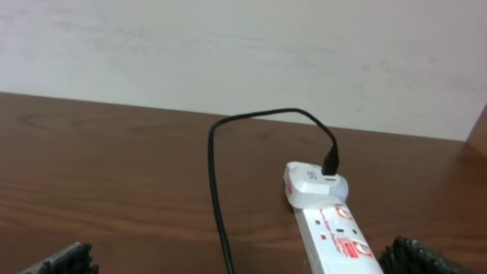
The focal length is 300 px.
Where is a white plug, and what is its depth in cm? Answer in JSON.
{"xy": [347, 270], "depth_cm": 27.1}
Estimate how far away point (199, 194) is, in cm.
38.3
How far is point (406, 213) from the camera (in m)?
0.40
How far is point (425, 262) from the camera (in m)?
0.07
